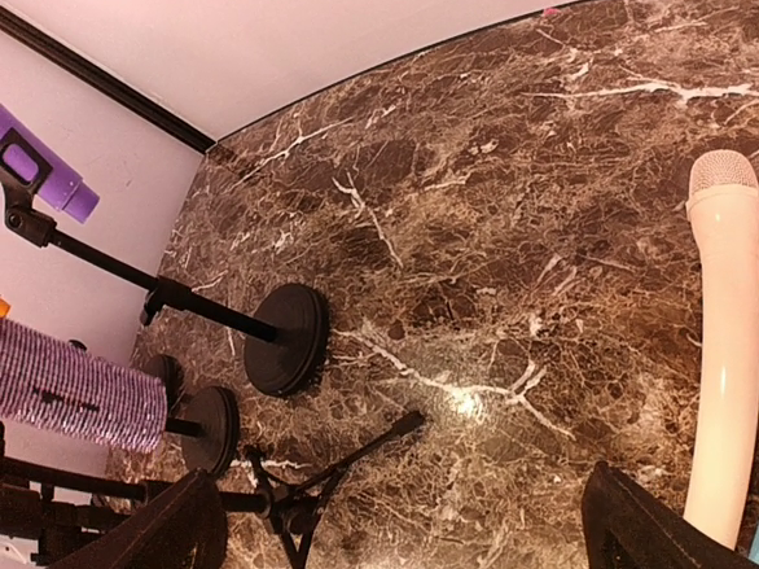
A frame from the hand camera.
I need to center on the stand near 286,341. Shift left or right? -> left
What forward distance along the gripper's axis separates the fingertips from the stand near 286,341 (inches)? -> around 10.5 in
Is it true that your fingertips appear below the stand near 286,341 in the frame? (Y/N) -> Y
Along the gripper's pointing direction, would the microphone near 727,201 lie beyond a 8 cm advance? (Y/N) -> Y
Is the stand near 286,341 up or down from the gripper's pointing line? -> down
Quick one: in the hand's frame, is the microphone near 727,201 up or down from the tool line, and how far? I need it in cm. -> 4.1 cm up
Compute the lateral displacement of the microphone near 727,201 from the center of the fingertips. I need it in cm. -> 16.8 cm right
